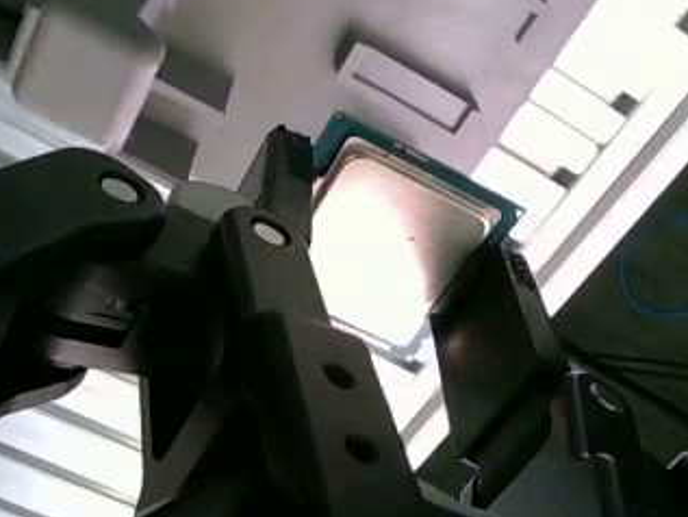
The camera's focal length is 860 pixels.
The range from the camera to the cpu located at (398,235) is 147 mm.
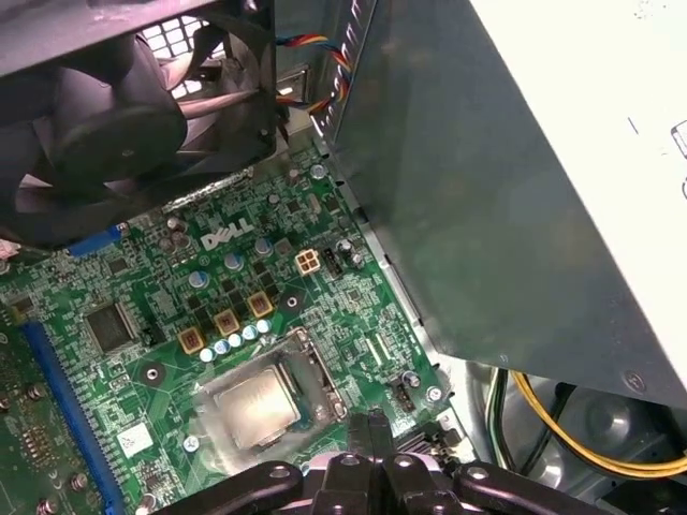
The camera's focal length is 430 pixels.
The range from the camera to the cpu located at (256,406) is 203 mm.
